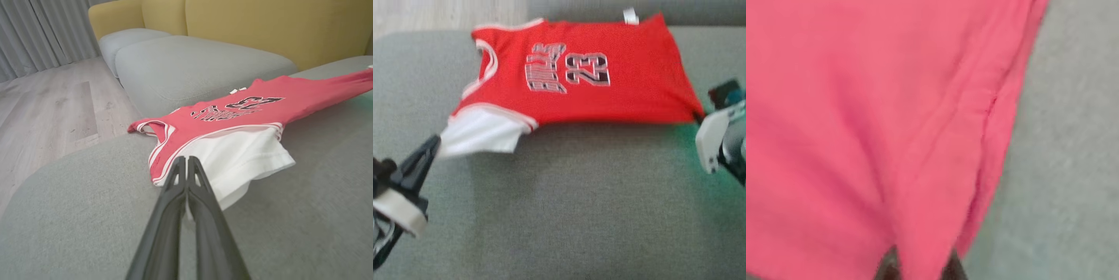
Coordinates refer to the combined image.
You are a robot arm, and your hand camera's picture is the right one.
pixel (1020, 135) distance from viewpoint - 18 centimetres.
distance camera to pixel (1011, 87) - 17 centimetres.
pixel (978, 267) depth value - 15 centimetres.
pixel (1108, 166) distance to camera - 19 centimetres.
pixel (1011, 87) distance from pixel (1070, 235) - 6 centimetres.
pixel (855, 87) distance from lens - 15 centimetres.
